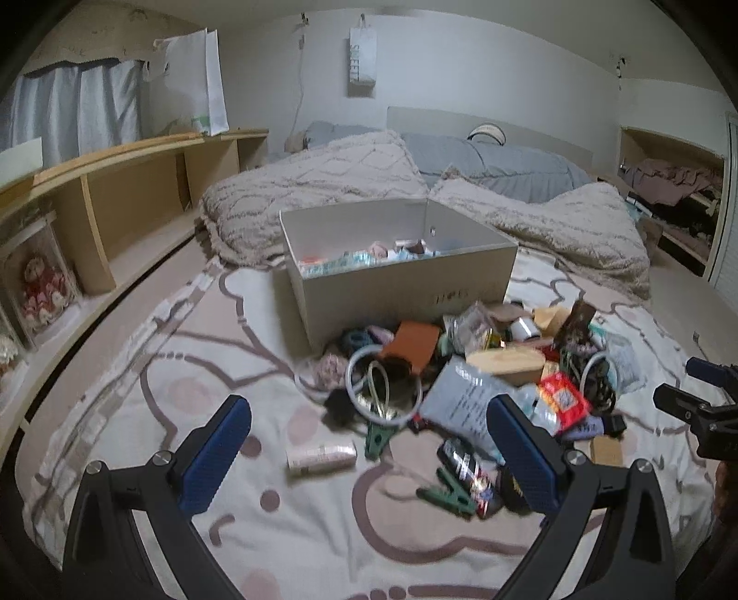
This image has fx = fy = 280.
[INFO] viewer distance to pixel [377, 302] (centimetres): 32
[INFO] farther one between pixel [302, 203] and pixel [315, 307]: pixel [302, 203]
[INFO] distance from camera to pixel [185, 322] (centimetres): 34
[INFO] viewer distance to pixel [527, 154] (centimetres): 84
[INFO] pixel [496, 132] camera range (centimetres): 89
[INFO] direct distance pixel [377, 302]–pixel [496, 132] (centimetres): 108
[INFO] line length pixel [302, 203] to pixel [527, 154] (centimetres): 89
[INFO] pixel [305, 394] depth estimate (centimetres): 27
